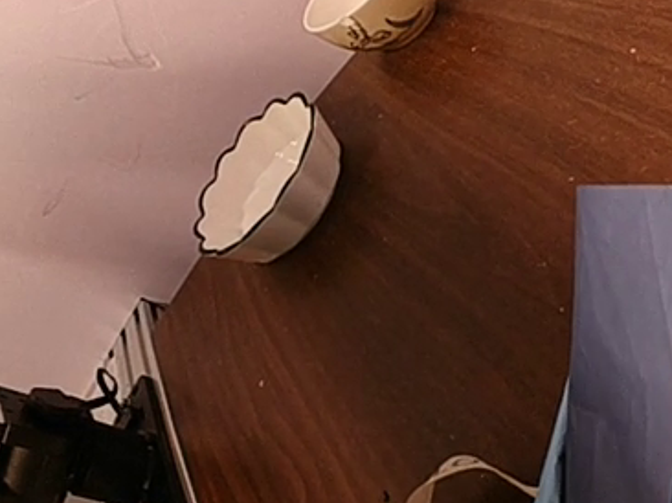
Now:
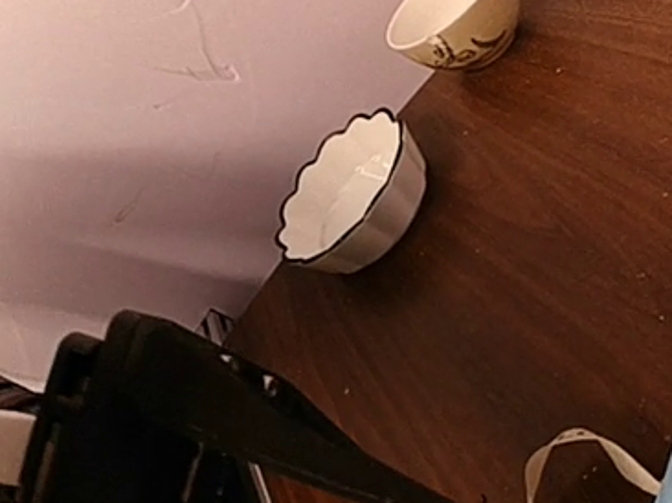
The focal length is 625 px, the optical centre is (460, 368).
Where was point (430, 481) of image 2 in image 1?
[337, 477]
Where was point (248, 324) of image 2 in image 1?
[175, 313]
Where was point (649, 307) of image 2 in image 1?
[549, 298]
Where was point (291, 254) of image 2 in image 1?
[207, 245]
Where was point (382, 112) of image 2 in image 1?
[297, 97]
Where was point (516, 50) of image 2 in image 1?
[435, 28]
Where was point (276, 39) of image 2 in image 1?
[195, 24]
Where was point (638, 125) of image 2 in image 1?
[548, 106]
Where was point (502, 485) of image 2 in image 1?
[403, 482]
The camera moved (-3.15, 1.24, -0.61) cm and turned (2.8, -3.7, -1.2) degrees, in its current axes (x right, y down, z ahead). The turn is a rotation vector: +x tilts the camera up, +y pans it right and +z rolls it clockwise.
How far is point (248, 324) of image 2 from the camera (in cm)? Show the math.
In image 1: (175, 313)
Lens distortion: too large to triangulate
Depth ≈ 56.2 cm
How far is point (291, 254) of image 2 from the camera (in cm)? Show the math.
In image 1: (207, 245)
Lens distortion: too large to triangulate
Depth ≈ 46.4 cm
